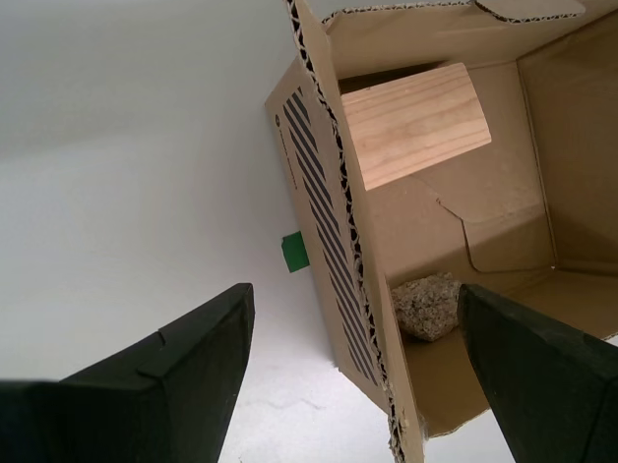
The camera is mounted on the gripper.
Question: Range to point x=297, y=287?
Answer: 27.3 centimetres

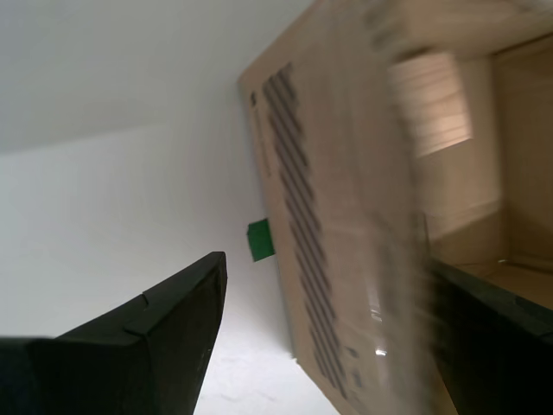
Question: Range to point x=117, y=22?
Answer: 18.2 centimetres

